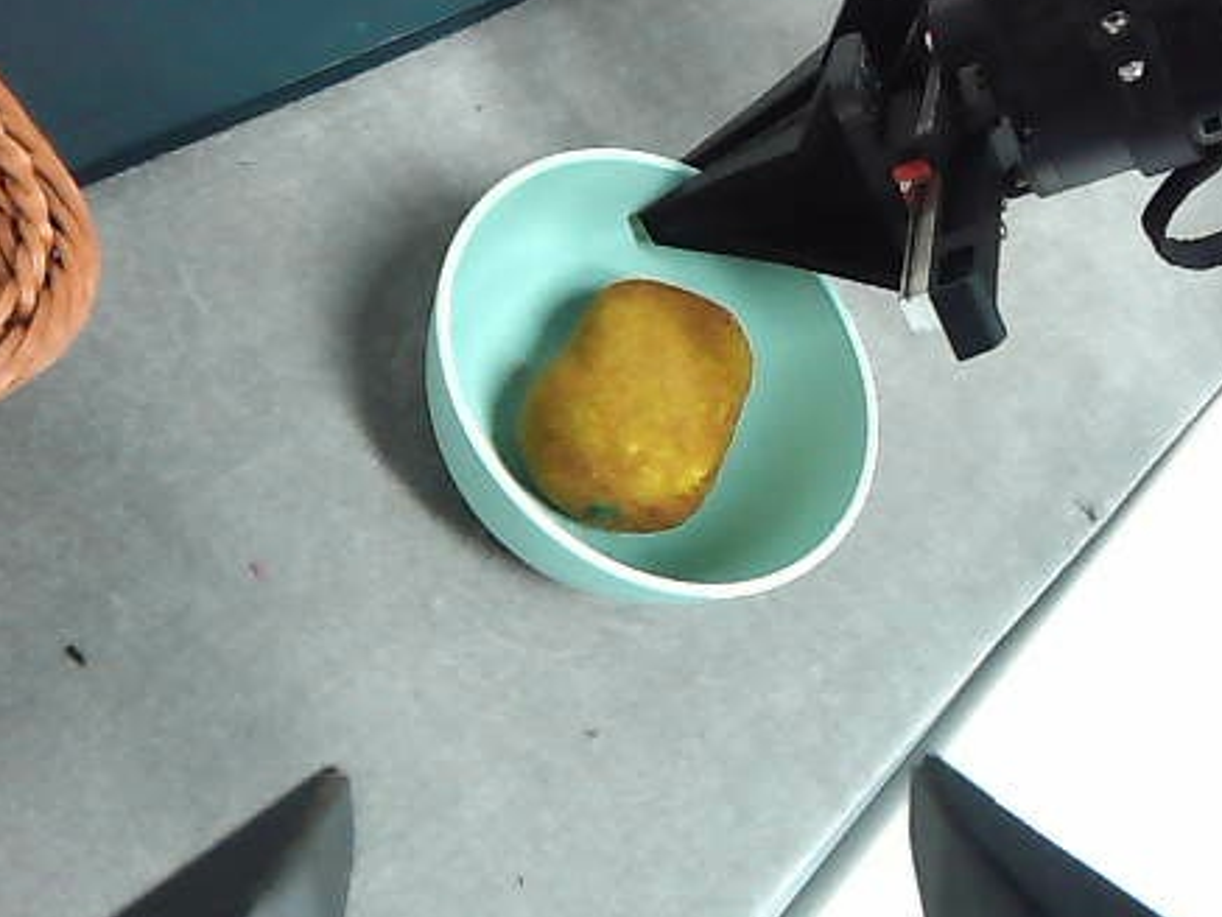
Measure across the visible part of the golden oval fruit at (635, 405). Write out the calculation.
True span ≈ 5.1 cm
Edge pixels: (545, 363), (728, 449)
Span in the image = √((728 − 545)² + (449 − 363)²) = 202 px
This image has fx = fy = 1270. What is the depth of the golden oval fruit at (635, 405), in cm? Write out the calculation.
Distance = focal length × true span ÷ span in the image = 1270 × 5.1 ÷ 202 = 32.1 cm
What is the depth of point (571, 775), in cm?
31.7
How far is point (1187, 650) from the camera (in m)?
0.425
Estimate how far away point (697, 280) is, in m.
0.360
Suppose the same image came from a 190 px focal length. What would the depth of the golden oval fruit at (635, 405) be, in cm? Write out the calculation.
Distance = focal length × true span ÷ span in the image = 190 × 5.1 ÷ 202 = 4.8 cm
